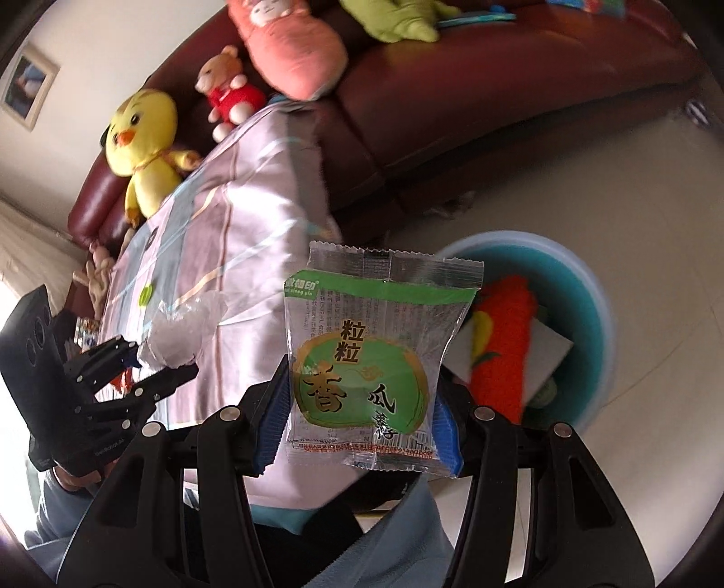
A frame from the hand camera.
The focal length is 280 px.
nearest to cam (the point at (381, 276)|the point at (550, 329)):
The point at (381, 276).
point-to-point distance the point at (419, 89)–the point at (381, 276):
0.539 meters.
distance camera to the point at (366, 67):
0.552 meters.
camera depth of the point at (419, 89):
0.443 meters.
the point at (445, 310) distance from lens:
0.097 meters.
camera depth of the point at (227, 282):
0.337 meters.
